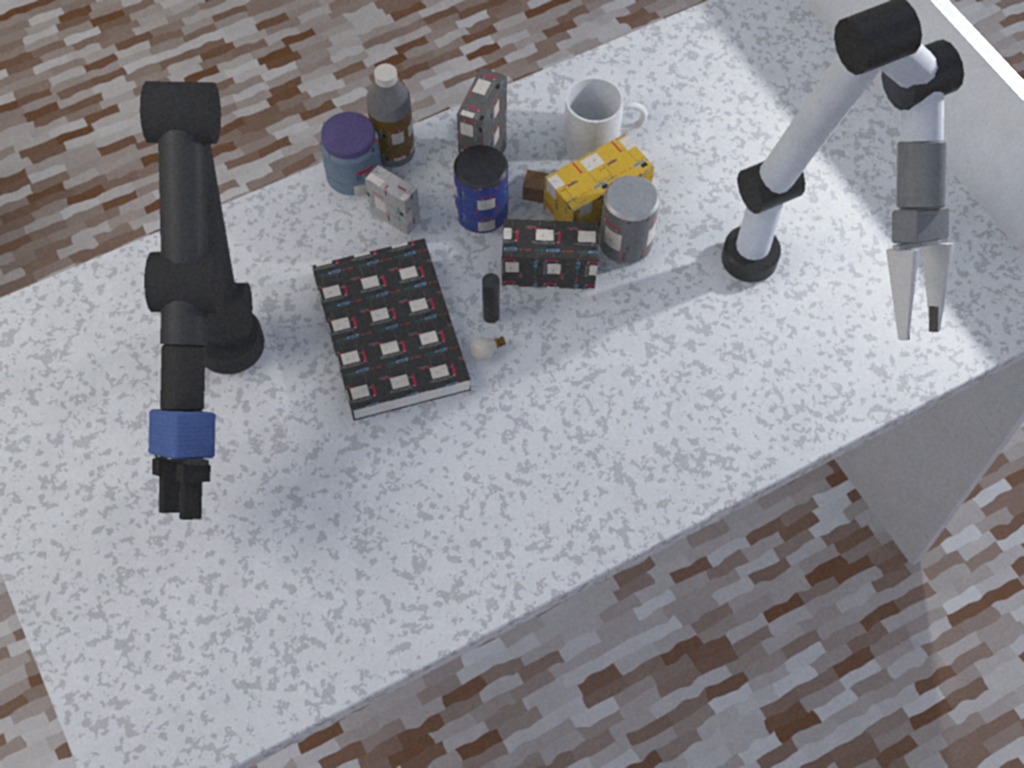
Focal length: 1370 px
Prompt: What's the z-distance of the can at pixel 481,188 from the camera? Measure in metres. Digits only.
Response: 1.82

Prompt: What's the z-distance of the surface at 778,286 from the camera? Measure in metres. Digits only.
Response: 1.87

Prompt: What's the z-distance of the box at pixel 591,180 from the camera? Measure in metres. Digits only.
Response: 1.86

Prompt: What's the z-distance of the cylinder at pixel 491,298 from the camera? Measure in metres. Digits only.
Response: 1.78

Prompt: What's the z-distance of the bulb at pixel 486,347 from the camera? Measure in metres. Digits only.
Response: 1.79

Prompt: What's the z-distance of the surface at 731,271 from the camera? Measure in metres. Digits only.
Response: 1.87

